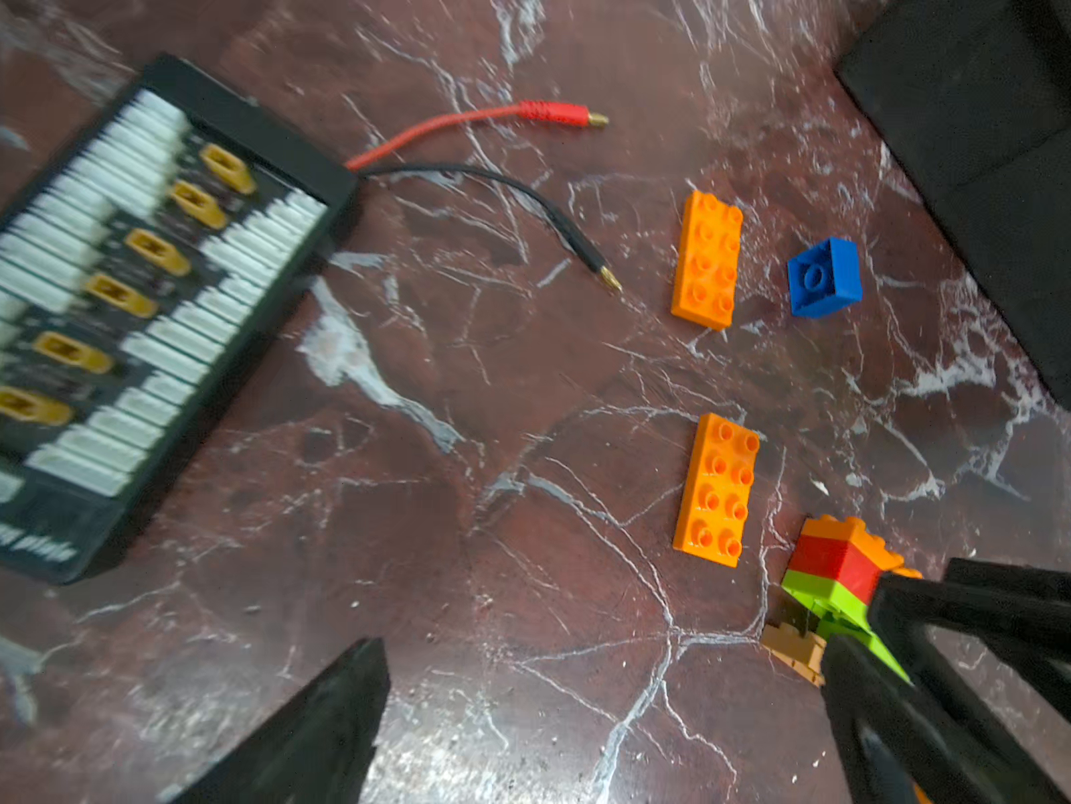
Would panning the wrist camera slightly right bring the orange brick seen at x=713, y=222 nearer the image centre?
yes
If I flick the orange brick seen at x=713, y=222 sideways toward whichever left-or-right border of the image is closest, does it go left or right?
right
